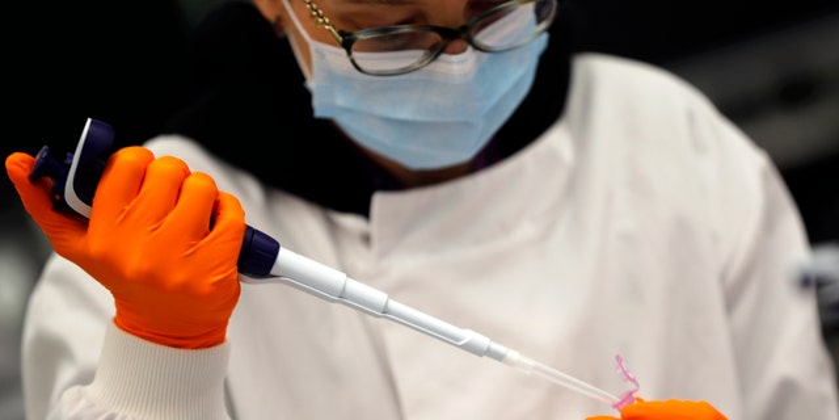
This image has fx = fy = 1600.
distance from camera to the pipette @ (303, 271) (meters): 0.673
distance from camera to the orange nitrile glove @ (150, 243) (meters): 0.643
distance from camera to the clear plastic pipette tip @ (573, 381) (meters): 0.765
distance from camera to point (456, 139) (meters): 0.811
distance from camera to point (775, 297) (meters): 0.872
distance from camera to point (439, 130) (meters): 0.807
